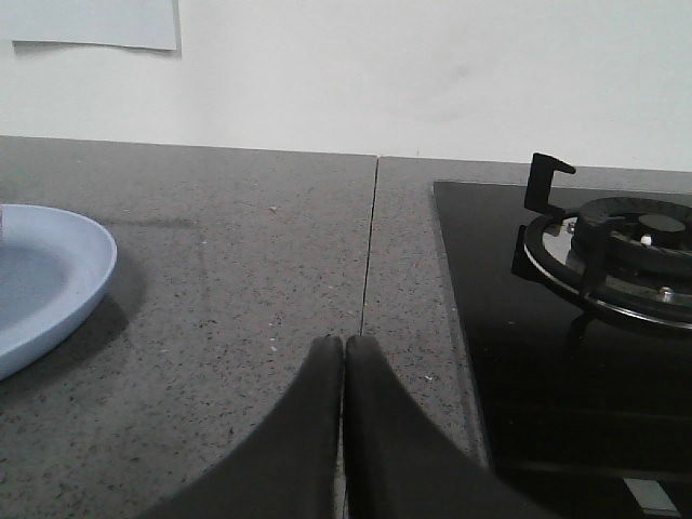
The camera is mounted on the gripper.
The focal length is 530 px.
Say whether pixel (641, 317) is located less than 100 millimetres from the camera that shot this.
no
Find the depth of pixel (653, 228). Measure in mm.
370 millimetres
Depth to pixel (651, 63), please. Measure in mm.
594 millimetres
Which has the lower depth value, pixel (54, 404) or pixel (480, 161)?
pixel (54, 404)
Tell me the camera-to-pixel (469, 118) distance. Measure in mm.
633 millimetres
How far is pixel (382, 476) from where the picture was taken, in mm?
67 millimetres
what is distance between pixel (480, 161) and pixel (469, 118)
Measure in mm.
53 millimetres
